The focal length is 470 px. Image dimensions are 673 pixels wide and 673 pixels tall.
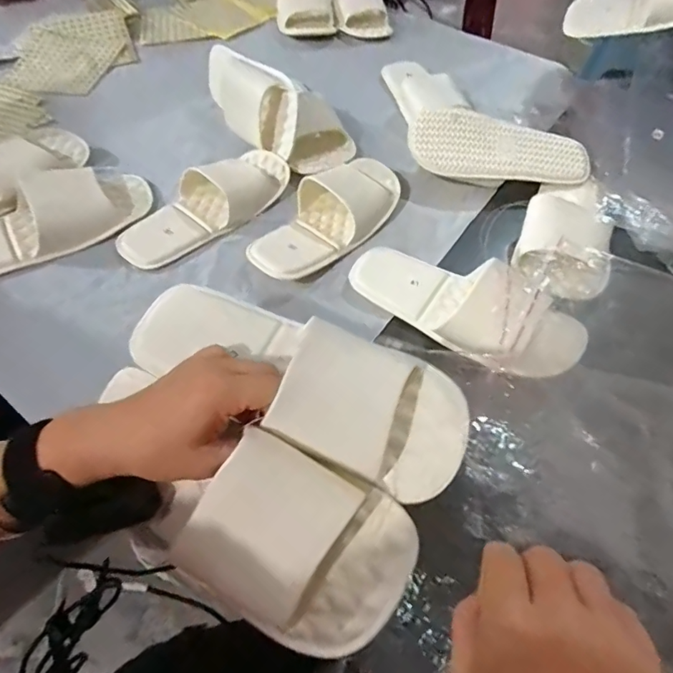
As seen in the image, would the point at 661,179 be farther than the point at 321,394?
Yes

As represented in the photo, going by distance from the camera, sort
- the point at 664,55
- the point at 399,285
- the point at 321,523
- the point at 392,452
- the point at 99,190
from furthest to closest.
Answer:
the point at 664,55 > the point at 99,190 > the point at 399,285 > the point at 392,452 > the point at 321,523

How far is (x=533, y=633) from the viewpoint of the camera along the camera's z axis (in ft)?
0.64

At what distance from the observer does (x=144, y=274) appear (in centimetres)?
54.8

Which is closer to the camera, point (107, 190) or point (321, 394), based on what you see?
point (321, 394)

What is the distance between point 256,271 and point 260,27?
2.078 ft

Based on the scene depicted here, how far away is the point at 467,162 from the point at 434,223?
10.9cm

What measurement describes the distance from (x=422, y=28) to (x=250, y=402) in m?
0.92

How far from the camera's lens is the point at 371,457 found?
1.041ft

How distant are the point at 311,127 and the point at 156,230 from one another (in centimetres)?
24.7

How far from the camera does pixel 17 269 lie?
53.1 cm

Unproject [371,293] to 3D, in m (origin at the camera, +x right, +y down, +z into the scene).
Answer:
(0.039, -0.047, 0.514)

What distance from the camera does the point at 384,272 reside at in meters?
0.52

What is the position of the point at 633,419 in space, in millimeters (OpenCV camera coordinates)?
(260, 72, 411)

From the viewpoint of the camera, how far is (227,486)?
288mm

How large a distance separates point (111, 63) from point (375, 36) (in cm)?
47.5

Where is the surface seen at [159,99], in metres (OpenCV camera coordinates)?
(-0.299, -0.399, 0.793)

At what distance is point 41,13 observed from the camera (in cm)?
87.7

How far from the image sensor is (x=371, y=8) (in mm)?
892

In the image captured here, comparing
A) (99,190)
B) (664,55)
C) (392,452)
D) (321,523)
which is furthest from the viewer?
(664,55)

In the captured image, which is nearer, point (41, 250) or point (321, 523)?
point (321, 523)

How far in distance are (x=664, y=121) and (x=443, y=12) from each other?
29.53 inches

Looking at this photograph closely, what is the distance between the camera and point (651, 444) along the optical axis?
1.281ft
